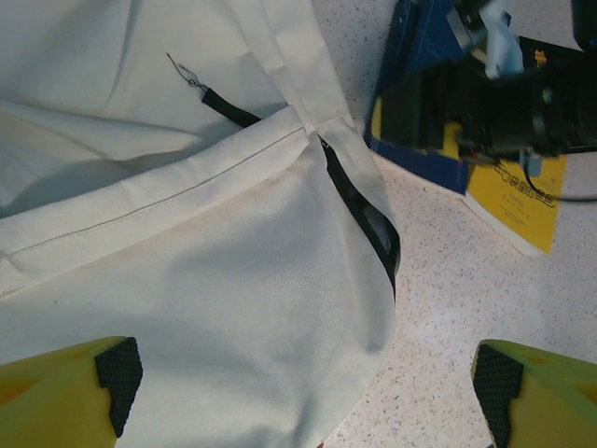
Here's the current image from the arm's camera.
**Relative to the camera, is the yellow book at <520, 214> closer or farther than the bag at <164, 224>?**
farther

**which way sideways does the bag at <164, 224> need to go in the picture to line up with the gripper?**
right

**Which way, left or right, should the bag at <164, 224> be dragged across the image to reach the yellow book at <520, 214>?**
right

